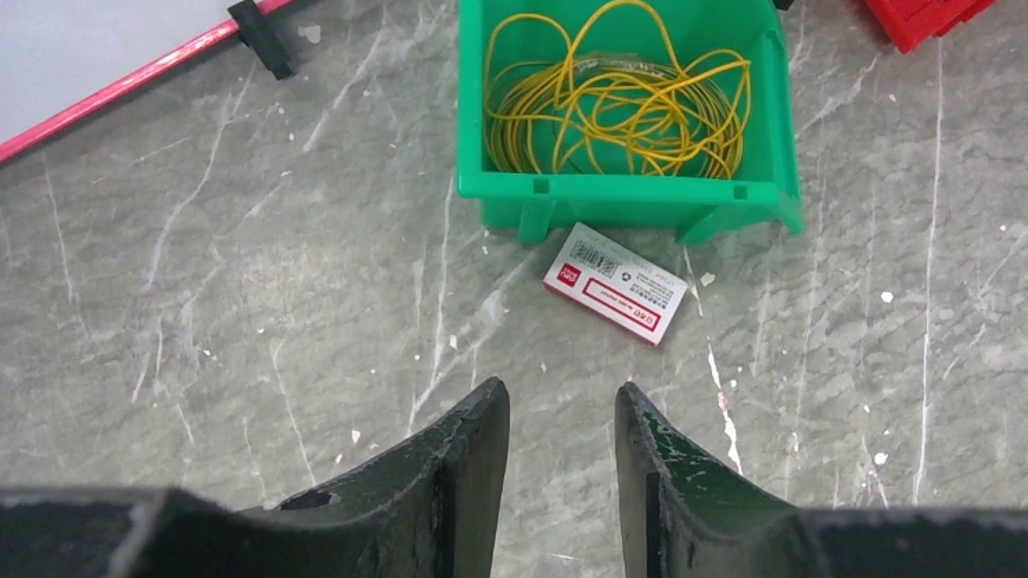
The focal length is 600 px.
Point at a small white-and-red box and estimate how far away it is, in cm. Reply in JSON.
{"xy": [601, 273], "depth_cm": 31.5}
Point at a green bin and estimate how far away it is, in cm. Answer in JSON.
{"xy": [715, 13], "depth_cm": 30.7}
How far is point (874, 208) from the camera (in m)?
0.364
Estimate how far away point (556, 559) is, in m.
0.304
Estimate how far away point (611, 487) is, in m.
0.314
